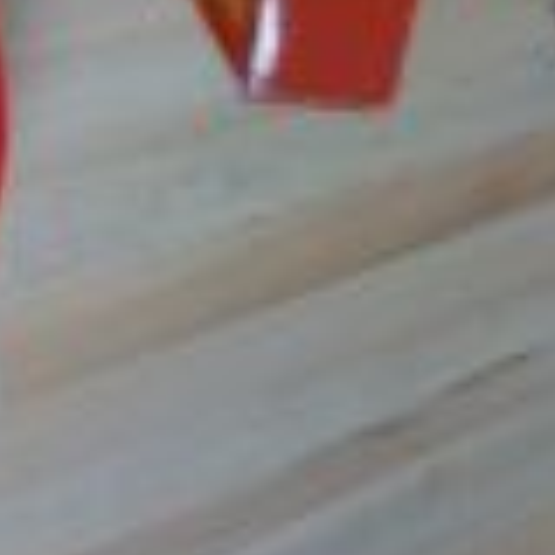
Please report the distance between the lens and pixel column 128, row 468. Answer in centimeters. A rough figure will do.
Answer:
40 cm, roughly.
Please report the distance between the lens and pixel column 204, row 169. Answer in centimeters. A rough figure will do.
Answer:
36 cm, roughly.
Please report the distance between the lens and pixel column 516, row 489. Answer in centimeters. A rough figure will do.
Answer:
55 cm, roughly.
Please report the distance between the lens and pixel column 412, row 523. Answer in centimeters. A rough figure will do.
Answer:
52 cm, roughly.
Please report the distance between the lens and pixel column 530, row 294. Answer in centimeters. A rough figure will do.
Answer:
48 cm, roughly.
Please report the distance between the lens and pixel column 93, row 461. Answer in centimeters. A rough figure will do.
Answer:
39 cm, roughly.
